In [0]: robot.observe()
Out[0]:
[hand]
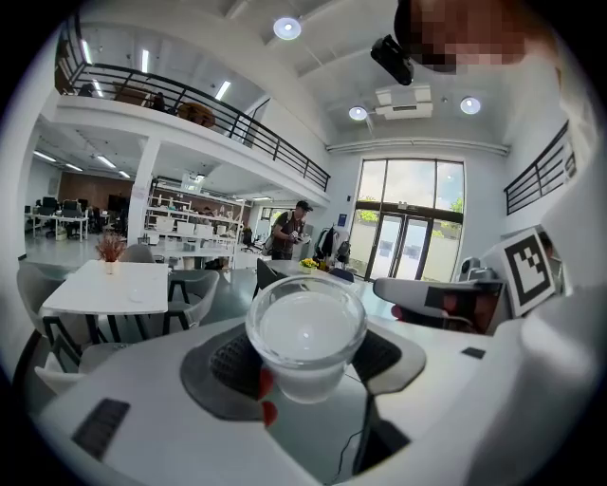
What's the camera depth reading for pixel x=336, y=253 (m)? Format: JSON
{"answer_m": 4.55}
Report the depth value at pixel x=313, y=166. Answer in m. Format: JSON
{"answer_m": 4.68}
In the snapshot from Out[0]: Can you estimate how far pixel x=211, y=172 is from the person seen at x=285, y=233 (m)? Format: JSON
{"answer_m": 3.50}
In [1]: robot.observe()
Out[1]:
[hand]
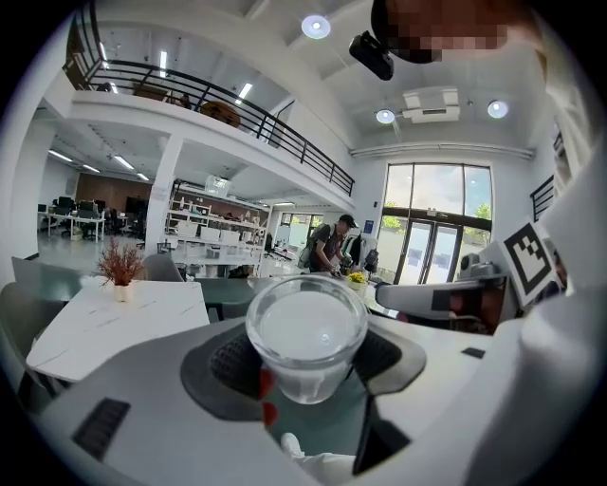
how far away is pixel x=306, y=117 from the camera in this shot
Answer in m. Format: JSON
{"answer_m": 3.36}
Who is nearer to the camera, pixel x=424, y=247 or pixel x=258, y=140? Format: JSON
{"answer": "pixel x=258, y=140"}
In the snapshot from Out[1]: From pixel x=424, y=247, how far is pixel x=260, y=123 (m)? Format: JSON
{"answer_m": 5.47}
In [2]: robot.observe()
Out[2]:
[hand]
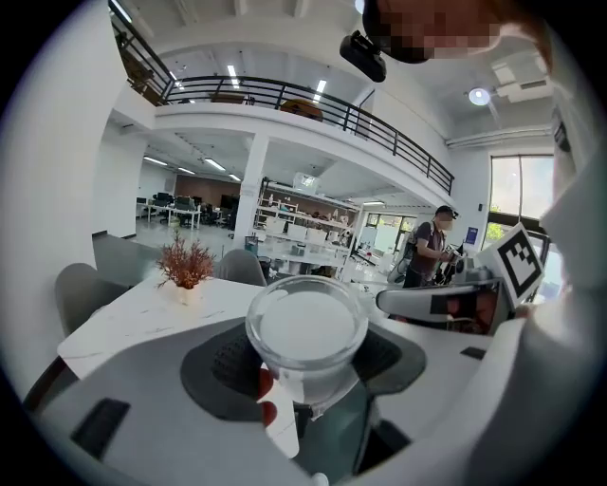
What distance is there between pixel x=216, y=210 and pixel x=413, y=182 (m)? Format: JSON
{"answer_m": 7.13}
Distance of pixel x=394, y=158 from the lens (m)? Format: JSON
{"answer_m": 2.32}
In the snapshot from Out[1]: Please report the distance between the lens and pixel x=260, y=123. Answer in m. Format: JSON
{"answer_m": 2.57}
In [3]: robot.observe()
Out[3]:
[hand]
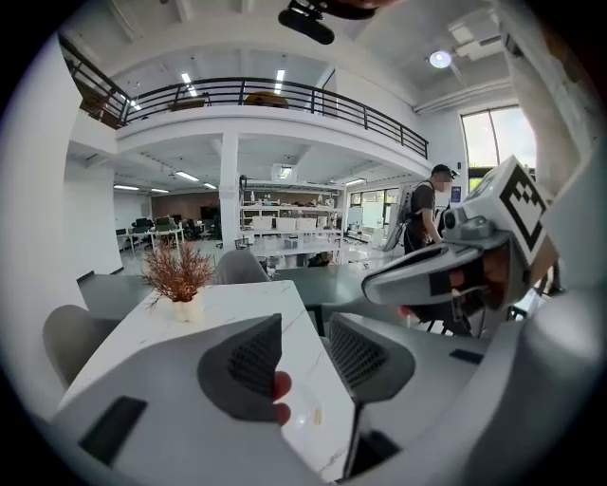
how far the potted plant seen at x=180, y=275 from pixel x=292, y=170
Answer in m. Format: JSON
{"answer_m": 2.39}
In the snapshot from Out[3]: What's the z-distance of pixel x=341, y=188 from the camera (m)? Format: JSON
{"answer_m": 2.58}
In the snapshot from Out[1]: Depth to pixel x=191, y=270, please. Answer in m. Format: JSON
{"answer_m": 2.36}
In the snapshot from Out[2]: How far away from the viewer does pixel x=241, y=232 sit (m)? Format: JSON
{"answer_m": 2.24}
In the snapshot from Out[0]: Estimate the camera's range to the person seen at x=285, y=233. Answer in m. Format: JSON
{"answer_m": 2.07}
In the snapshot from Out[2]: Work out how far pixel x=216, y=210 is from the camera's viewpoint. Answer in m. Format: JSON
{"answer_m": 5.80}
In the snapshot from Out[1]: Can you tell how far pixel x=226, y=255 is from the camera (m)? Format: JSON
{"answer_m": 2.88}
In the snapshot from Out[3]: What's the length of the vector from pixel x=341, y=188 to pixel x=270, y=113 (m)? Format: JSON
{"answer_m": 1.79}
